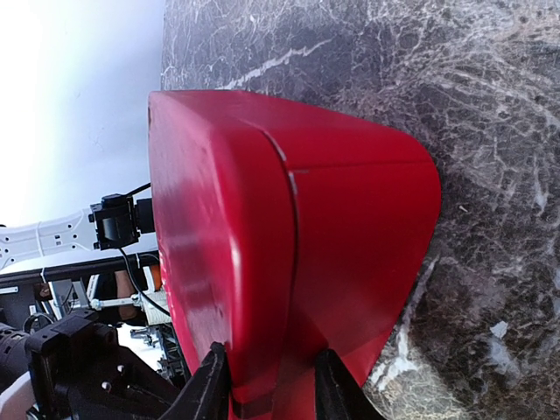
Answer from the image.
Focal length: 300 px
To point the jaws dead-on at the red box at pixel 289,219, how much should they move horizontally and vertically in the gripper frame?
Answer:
Right 0.3 centimeters, then up 6.3 centimeters
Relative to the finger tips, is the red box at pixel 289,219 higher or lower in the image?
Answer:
Higher
